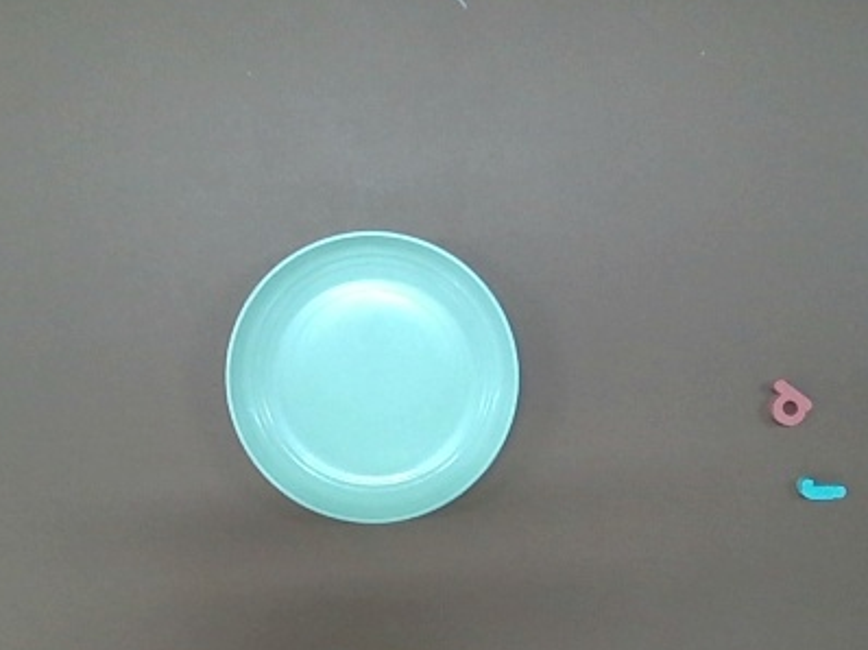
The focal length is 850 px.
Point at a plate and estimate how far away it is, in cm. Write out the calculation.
Pixel: (371, 376)
Edges: (227, 377), (517, 377)
Span in the image = 517 - 227 = 290 px
True span ≈ 19.6 cm
Depth = focal length * true span / span in the image = 850 * 19.6 / 290 = 57.4 cm
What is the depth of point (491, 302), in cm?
55.9
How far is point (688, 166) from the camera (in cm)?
57.2
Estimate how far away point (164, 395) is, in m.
0.596
